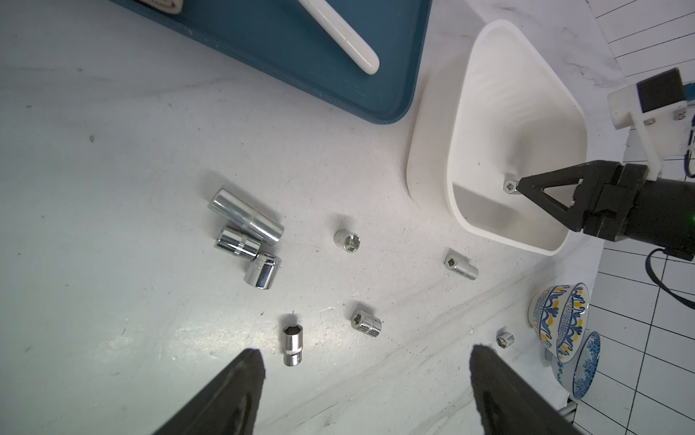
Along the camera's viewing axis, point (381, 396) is 27.0 centimetres out.
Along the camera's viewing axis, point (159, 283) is 15.2 centimetres out.
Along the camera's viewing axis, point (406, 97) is 21.8 centimetres out.
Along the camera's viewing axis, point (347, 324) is 23.2 centimetres out.
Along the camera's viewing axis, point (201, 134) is 15.3 centimetres out.
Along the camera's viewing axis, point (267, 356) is 19.6 centimetres out.
